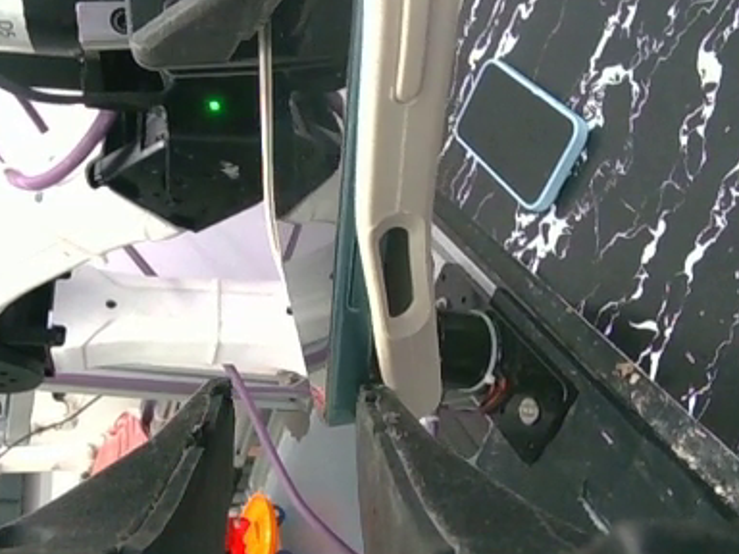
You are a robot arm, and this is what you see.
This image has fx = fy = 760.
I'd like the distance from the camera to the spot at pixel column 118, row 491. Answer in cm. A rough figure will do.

9

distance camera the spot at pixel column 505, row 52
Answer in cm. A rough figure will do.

66

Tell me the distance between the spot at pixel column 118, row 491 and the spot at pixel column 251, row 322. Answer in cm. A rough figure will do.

43

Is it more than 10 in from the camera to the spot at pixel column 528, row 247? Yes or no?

Yes

